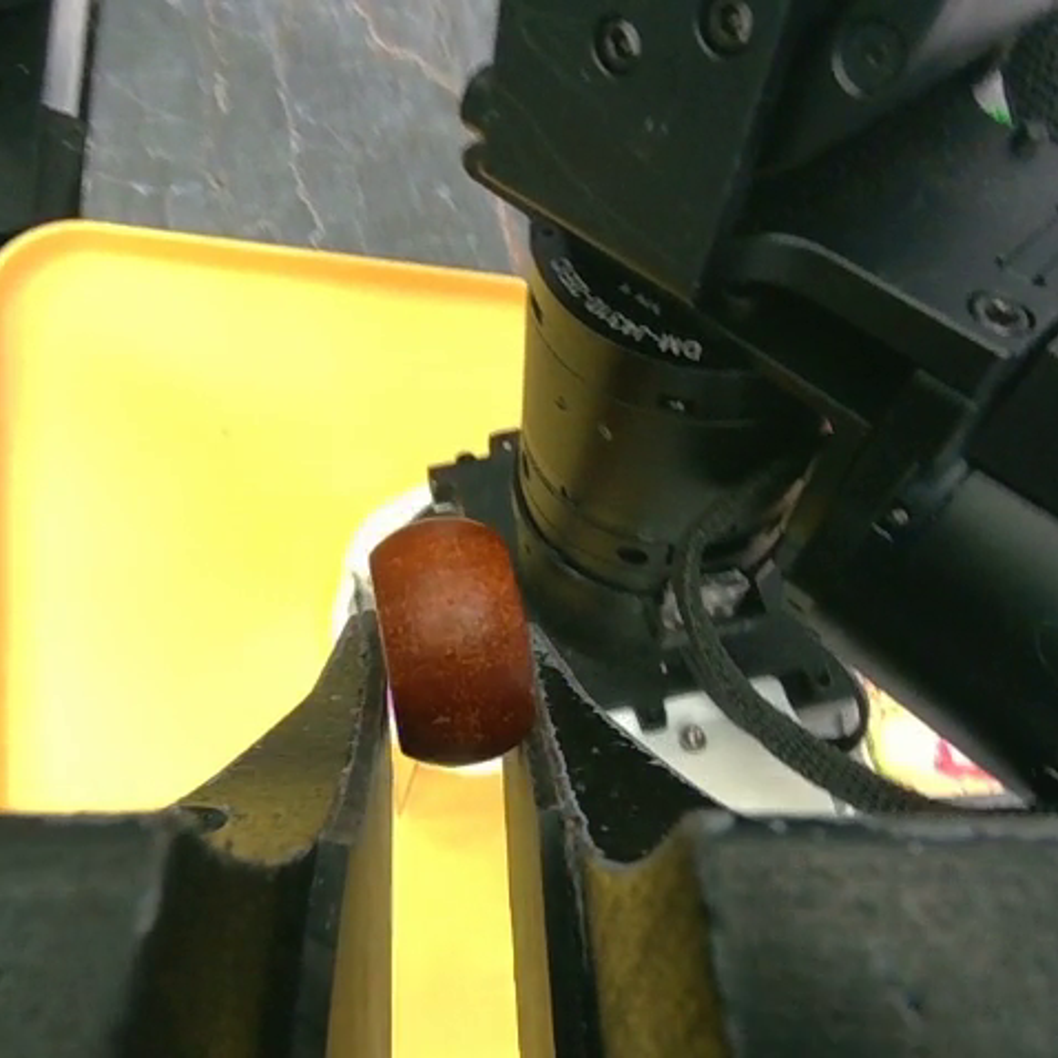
**The brown knob is how far from the camera (millimetres)?**
103 mm.

**Width of the brown knob please. In millimetres, please.**
16 mm.

**How long is the brown knob at its longest point (millimetres)?**
27 mm.

